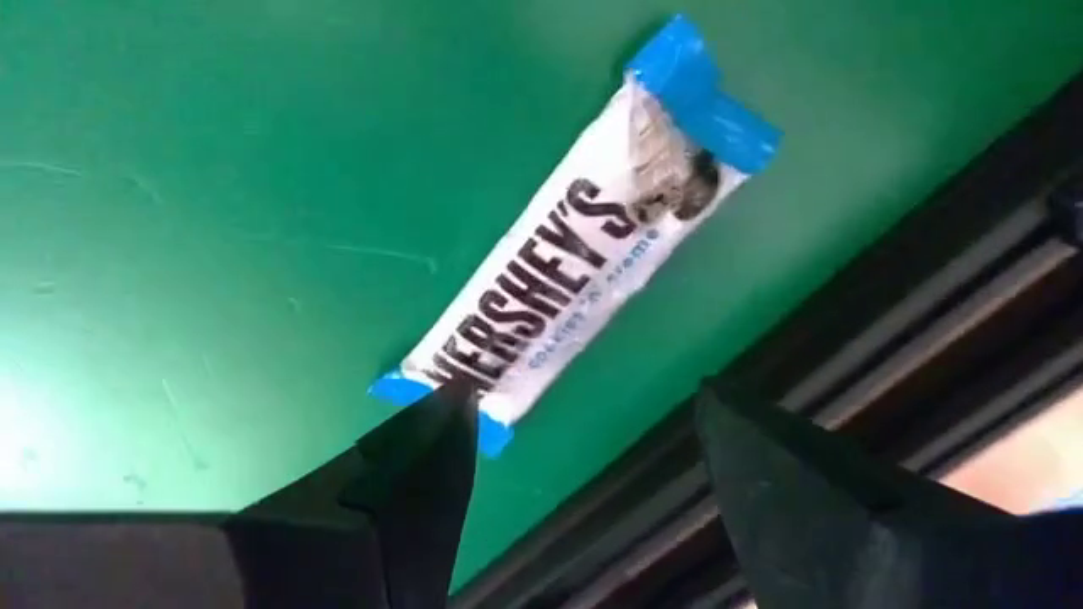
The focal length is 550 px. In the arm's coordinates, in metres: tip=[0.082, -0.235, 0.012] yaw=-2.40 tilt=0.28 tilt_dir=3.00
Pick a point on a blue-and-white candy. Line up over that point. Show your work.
Blue-and-white candy: at (567, 254)
Going straight down, the gripper lands at: (576, 353)
Gap right in the image ≈ -0.003 m
Gap up in the image ≈ 0.025 m
Image right, in the arm's axes = (cos(yaw), sin(yaw)) = (cos(-2.40), sin(-2.40)) = (-0.737, -0.675)
Image up, in the arm's axes = (-sin(yaw), cos(yaw)) = (0.675, -0.737)
Move = gap right · image right + gap up · image up = -0.003 · (-0.737, -0.675) + 0.025 · (0.675, -0.737) = (0.019, -0.016) m
Goal = tip + move = (0.082, -0.235) + (0.019, -0.016) = (0.101, -0.251) m
Length of the move = √(0.019² + (-0.016)²) = 0.025 m
Lined up before moving (within 0.02 m)? 0.025 ≥ 0.02, so no
